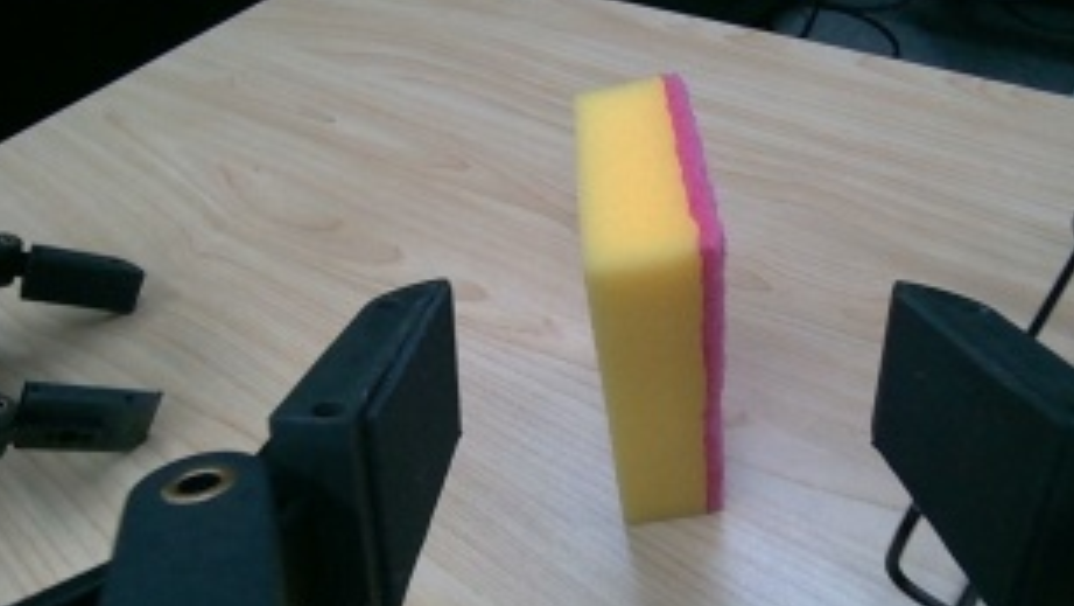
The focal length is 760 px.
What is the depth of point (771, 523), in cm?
22.7
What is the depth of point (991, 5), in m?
1.66
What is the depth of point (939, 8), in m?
1.68
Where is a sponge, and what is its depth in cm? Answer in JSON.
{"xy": [648, 204], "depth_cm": 16.1}
